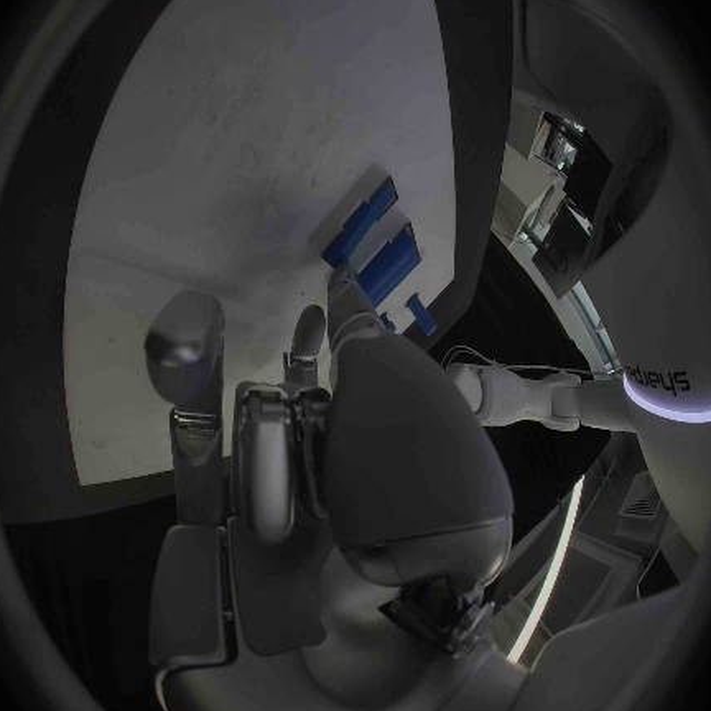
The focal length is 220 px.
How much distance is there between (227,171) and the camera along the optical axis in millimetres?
69

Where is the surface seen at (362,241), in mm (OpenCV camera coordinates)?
(5, -58, 135)

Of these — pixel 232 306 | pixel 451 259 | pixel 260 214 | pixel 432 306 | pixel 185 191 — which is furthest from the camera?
pixel 432 306

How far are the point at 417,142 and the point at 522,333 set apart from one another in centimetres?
137.1

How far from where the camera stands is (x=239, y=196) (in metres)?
0.079

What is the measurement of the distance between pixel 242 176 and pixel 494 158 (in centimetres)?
24.4

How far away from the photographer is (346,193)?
11.5 centimetres

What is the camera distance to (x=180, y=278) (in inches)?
3.28

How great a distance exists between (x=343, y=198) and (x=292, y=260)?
42 mm

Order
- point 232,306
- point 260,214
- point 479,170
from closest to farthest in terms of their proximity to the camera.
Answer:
point 260,214, point 232,306, point 479,170

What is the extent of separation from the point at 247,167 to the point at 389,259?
9.9 cm

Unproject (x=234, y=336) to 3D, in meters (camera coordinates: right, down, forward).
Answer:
(-0.080, -0.010, 0.135)

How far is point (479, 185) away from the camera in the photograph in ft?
0.642

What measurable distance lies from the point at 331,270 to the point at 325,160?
0.069 meters

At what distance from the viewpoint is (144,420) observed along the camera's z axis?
0.120m

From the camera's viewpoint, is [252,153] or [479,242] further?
[479,242]

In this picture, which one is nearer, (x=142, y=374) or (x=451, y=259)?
(x=142, y=374)

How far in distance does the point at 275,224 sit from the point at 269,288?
0.121 ft

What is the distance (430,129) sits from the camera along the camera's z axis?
112 millimetres

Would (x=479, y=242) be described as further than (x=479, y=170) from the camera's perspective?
Yes

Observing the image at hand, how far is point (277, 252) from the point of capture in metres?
0.115

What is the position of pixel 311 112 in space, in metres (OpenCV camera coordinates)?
(-0.017, -0.083, 0.072)

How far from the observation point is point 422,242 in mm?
203
